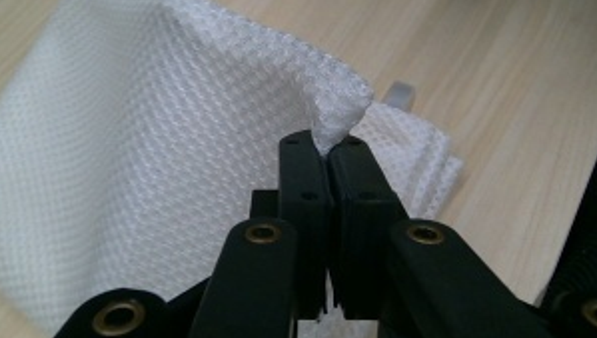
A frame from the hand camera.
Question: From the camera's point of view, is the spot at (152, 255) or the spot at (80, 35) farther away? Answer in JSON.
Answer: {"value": "spot at (80, 35)"}

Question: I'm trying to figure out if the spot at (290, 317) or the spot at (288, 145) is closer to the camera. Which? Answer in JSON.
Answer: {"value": "spot at (290, 317)"}

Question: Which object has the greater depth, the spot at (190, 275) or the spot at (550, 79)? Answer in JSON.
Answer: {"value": "spot at (550, 79)"}

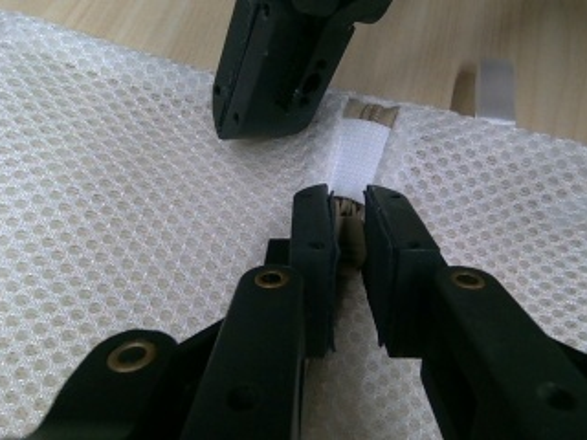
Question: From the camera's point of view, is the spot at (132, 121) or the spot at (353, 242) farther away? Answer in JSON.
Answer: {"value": "spot at (132, 121)"}

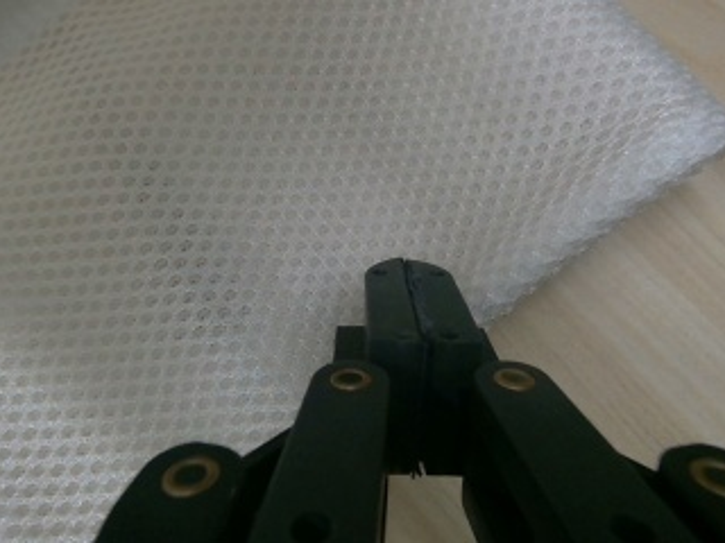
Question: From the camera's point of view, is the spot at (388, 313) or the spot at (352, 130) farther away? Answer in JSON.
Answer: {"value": "spot at (352, 130)"}

